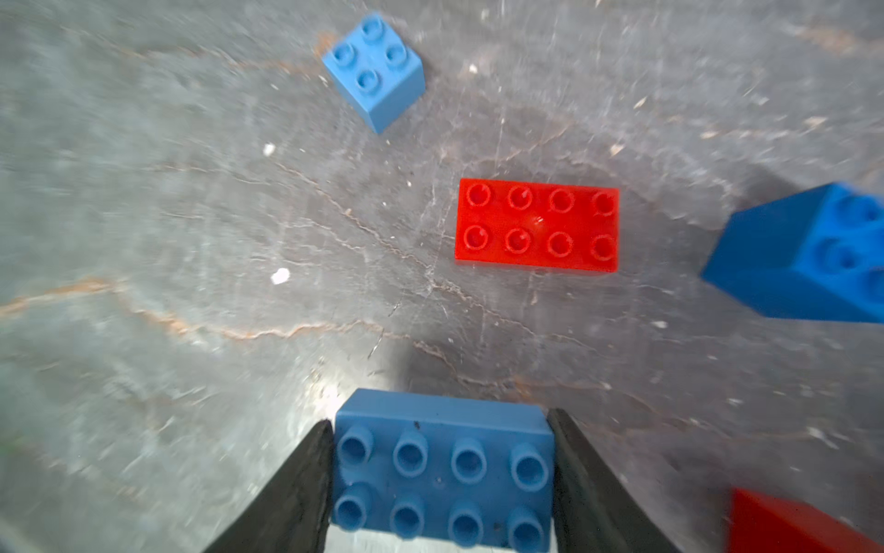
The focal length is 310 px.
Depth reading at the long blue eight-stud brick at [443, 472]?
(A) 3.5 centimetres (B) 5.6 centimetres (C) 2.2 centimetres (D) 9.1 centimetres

D

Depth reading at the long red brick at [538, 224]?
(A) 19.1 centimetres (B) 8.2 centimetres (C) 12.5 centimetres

C

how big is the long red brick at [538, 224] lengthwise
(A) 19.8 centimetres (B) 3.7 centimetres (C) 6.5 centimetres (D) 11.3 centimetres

C

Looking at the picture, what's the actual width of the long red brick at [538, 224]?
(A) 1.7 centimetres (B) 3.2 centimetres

B

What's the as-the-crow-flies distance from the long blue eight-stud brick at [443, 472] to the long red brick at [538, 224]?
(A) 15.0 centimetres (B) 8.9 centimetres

B

